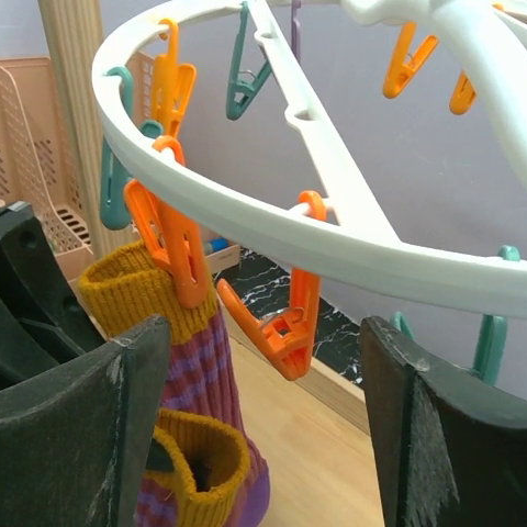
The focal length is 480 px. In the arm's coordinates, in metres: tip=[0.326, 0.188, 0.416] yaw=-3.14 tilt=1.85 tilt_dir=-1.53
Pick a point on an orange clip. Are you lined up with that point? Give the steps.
Orange clip: pixel (281, 334)
Going straight down, the gripper lands at: (262, 324)
Error right in the image ≈ 0.009 m
Error up in the image ≈ 0.016 m (measured in the arm's xy plane; from this camera angle, the point appears below the landing spot)
Image right, in the arm's axes = (cos(yaw), sin(yaw)) = (cos(-3.14), sin(-3.14)) = (-1.000, -0.002)
Image up, in the arm's axes = (-sin(yaw), cos(yaw)) = (0.002, -1.000)
Move = error right · image right + error up · image up = 0.009 · (-1.000, -0.002) + 0.016 · (0.002, -1.000) = (-0.009, -0.016) m
Goal = tip + move = (0.326, 0.188) + (-0.009, -0.016) = (0.317, 0.172) m
Distance to move = √((-0.009)² + (-0.016)²) = 0.018 m
Lined up (within 0.02 m)? 0.018 < 0.02, so yes
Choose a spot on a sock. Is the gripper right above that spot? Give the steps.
Sock: pixel (126, 288)
Going straight down, the gripper lands at: (262, 324)
Error right in the image ≈ -0.054 m
Error up in the image ≈ 0.045 m
Image right, in the arm's axes = (cos(yaw), sin(yaw)) = (cos(-3.14), sin(-3.14)) = (-1.000, -0.002)
Image up, in the arm's axes = (-sin(yaw), cos(yaw)) = (0.002, -1.000)
Move = error right · image right + error up · image up = -0.054 · (-1.000, -0.002) + 0.045 · (0.002, -1.000) = (0.054, -0.045) m
Goal = tip + move = (0.326, 0.188) + (0.054, -0.045) = (0.380, 0.143) m
Distance to move = √(0.054² + (-0.045)²) = 0.070 m
Lined up (within 0.02 m)? 0.070 ≥ 0.02, so no
